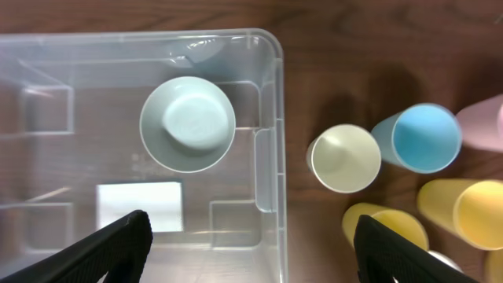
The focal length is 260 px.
How far into the scene is the white bowl at (187, 118), counting from the camera, in cm?

35.9 centimetres

Teleop here, how wide is the cup at (343, 157) so I can set the jaws, in cm?

8.1 centimetres

